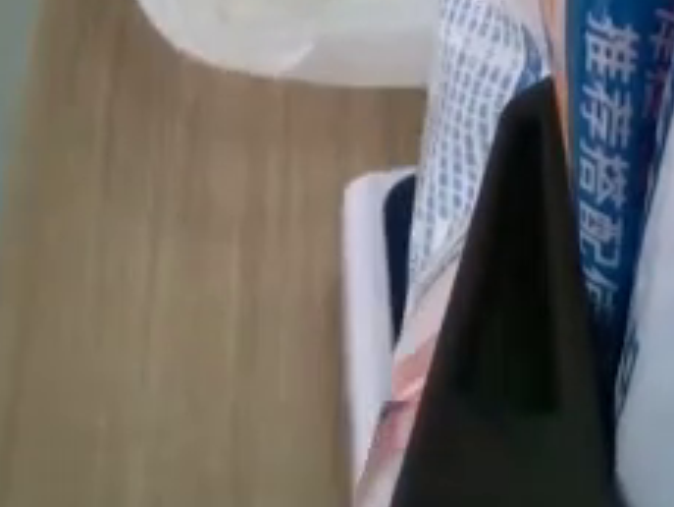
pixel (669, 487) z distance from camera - 7.3 cm
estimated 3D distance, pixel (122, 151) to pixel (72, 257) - 4.0 cm
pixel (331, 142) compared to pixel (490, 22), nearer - pixel (490, 22)
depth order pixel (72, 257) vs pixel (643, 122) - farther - pixel (72, 257)
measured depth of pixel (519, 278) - 9.3 cm
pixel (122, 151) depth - 33.2 cm
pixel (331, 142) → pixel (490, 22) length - 21.1 cm
